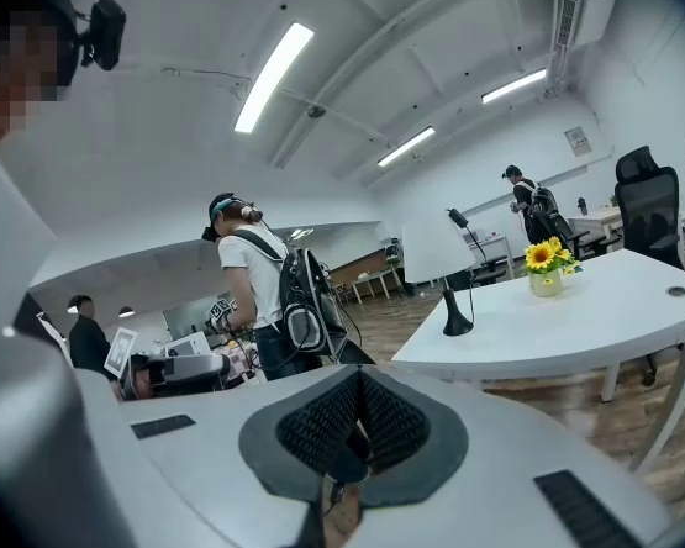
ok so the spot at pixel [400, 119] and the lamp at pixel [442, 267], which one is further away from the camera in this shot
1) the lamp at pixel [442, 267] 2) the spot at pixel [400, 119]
2) the spot at pixel [400, 119]
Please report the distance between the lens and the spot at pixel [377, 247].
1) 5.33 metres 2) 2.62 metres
1) 5.33 metres
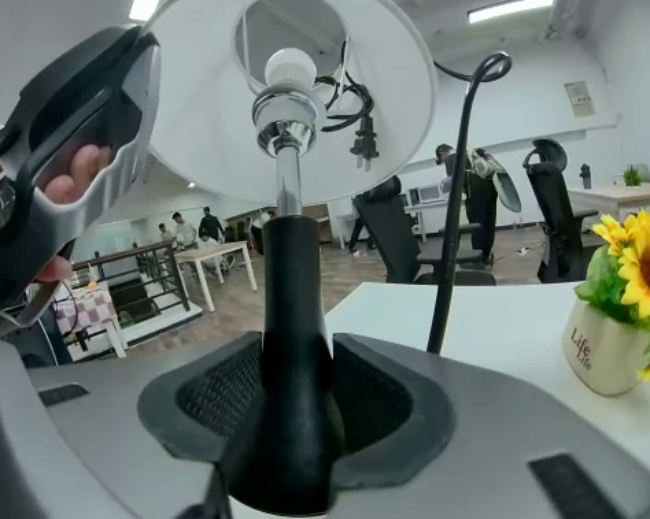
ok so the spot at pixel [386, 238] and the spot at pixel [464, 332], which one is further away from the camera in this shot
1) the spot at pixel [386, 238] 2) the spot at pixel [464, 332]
1) the spot at pixel [386, 238]
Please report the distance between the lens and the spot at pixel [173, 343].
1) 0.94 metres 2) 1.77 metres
2) 1.77 metres
